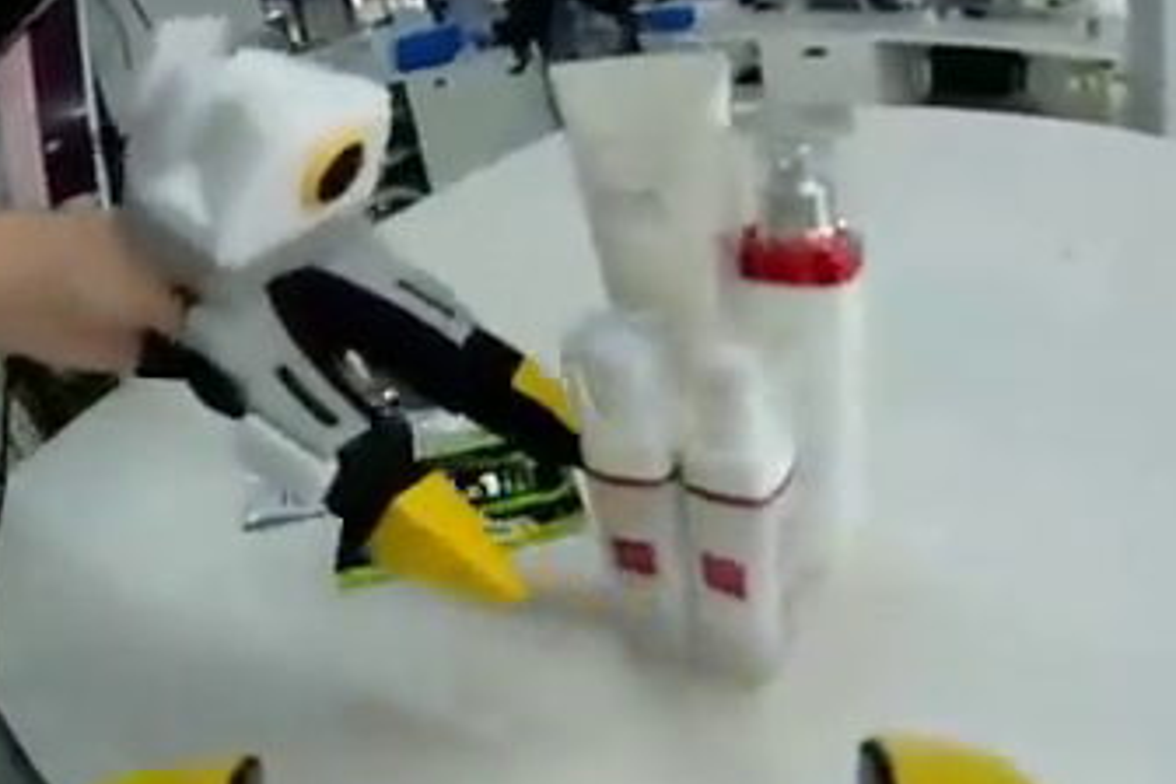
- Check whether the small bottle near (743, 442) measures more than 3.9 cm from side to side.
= No.
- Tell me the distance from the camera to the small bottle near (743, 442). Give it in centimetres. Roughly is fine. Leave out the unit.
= 18
